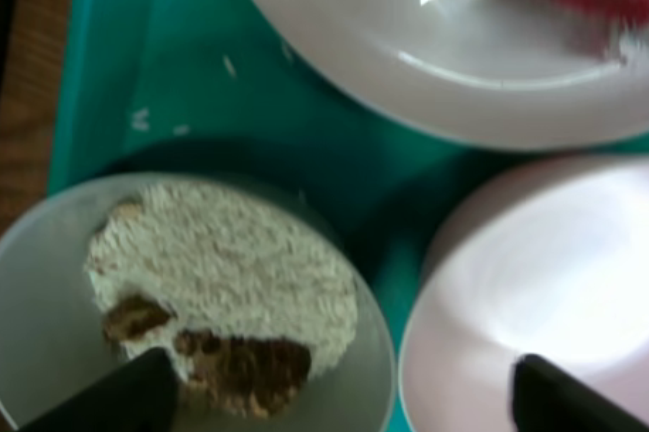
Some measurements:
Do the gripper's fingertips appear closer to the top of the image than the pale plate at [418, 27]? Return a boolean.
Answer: False
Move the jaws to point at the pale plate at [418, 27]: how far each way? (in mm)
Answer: 22 to the right and 61 up
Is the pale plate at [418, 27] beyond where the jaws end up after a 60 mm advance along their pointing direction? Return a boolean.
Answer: True
